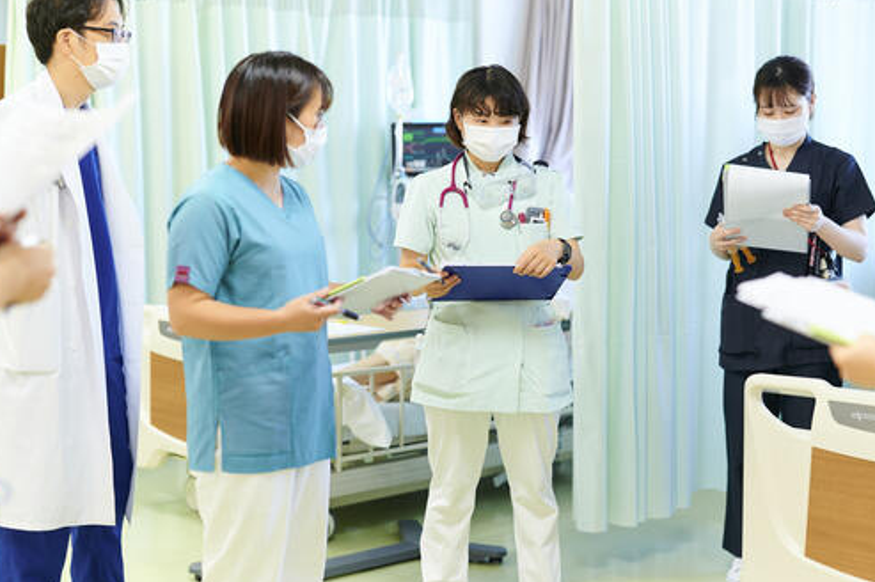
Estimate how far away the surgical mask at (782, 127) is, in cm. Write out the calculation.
Endpoints: (758, 132), (810, 120)
Real span ≈ 15.4 cm
Apparent span = √((810 − 758)² + (132 − 120)²) = 53 px
Focal length ≈ 1480 px
Distance = focal length × real span / apparent span = 1480 × 15.4 / 53 = 430.0 cm
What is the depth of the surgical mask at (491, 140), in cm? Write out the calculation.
Endpoints: (462, 142), (518, 142)
Real span ≈ 14.7 cm
Apparent span = 518 − 462 = 56 px
Distance = focal length × real span / apparent span = 1480 × 14.7 / 56 = 388.5 cm
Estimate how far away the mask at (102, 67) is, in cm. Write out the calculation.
Endpoints: (80, 66), (128, 66)
Real span ≈ 12.6 cm
Apparent span = 128 − 80 = 48 px
Distance = focal length × real span / apparent span = 1480 × 12.6 / 48 = 388.5 cm
